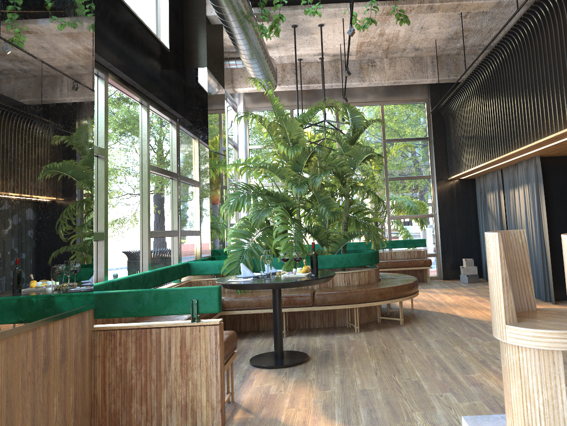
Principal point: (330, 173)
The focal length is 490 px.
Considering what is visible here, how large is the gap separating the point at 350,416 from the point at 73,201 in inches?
83.7

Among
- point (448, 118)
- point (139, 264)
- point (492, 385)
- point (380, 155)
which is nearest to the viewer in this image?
point (492, 385)

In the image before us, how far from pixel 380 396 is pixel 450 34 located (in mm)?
6858

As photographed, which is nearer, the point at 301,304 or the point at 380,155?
the point at 301,304

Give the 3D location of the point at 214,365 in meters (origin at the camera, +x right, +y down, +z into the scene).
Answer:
(-0.71, 1.16, 2.99)

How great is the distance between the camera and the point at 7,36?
235 cm

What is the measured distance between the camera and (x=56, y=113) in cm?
274

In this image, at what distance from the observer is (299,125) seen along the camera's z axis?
717 centimetres

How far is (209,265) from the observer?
5.89 metres

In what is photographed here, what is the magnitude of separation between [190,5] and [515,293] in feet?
18.1

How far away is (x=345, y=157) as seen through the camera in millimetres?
6708

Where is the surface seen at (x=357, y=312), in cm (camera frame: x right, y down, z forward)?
(30, 154, 547)

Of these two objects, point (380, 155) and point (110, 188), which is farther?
point (380, 155)

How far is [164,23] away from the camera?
5.68 m

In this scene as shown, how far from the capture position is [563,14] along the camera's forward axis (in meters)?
5.04

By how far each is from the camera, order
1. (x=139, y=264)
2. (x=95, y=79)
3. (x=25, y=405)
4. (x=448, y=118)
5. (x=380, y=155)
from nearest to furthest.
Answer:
(x=25, y=405) < (x=95, y=79) < (x=139, y=264) < (x=380, y=155) < (x=448, y=118)

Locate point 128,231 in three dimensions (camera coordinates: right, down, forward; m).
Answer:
(-1.92, 0.55, 4.68)

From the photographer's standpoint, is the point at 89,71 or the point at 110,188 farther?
the point at 110,188

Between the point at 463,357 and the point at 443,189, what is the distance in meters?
6.11

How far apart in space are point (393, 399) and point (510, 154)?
13.9 feet

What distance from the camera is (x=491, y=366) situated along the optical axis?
3.95m

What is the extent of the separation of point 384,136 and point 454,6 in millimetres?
4229

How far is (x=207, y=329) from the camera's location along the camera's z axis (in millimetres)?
3013
